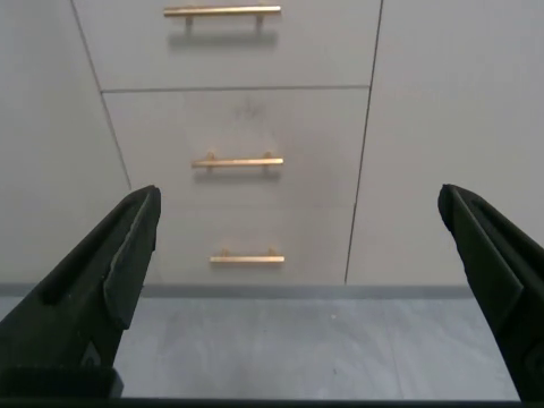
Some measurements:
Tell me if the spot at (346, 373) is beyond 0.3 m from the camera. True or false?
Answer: true
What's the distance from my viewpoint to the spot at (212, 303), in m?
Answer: 0.899 m
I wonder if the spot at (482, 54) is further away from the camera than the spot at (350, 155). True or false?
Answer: false
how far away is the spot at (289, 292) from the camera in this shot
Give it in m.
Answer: 0.889 m
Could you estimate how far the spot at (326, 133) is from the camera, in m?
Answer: 0.611 m
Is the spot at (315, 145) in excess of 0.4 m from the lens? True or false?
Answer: true
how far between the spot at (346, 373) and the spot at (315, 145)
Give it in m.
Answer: 0.481 m
